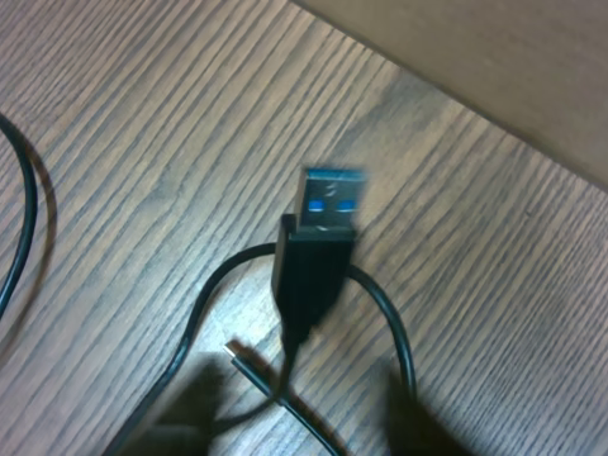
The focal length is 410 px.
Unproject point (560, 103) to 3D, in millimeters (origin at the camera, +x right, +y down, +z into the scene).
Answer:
(99, -48, 156)

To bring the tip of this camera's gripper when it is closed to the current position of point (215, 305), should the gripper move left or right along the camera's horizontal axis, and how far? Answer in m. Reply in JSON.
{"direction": "left", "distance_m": 0.041}

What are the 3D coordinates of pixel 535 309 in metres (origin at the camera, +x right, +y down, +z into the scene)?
(0.103, 0.037, 0.182)

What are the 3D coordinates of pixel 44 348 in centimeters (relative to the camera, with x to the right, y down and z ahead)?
(-12.4, 5.8, 19.6)

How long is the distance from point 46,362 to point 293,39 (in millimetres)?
198

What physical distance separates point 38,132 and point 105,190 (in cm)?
4.9

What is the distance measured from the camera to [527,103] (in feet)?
0.549

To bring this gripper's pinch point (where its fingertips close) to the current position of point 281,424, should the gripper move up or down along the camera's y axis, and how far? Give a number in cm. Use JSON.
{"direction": "down", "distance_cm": 5.4}

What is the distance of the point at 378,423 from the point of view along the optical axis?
0.182m

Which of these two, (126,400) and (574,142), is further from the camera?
(126,400)

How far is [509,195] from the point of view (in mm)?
189

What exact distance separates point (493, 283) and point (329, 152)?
0.316ft

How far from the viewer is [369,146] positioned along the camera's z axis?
19.7 centimetres

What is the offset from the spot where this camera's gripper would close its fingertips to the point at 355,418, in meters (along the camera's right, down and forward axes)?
(0.023, 0.050, 0.087)

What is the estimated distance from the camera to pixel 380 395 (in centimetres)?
8.4

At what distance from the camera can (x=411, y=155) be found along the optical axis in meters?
0.195

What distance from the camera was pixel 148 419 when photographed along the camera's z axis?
0.620 ft

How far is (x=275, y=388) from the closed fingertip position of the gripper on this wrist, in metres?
0.099

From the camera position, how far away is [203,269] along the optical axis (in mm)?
195

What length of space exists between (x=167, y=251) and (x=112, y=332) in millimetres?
46

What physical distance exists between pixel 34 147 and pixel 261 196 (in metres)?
0.121

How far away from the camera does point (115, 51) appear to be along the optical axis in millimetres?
212

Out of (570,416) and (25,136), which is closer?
(570,416)

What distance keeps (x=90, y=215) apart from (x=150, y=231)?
3.2cm

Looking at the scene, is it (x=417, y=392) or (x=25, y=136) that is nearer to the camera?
(x=417, y=392)
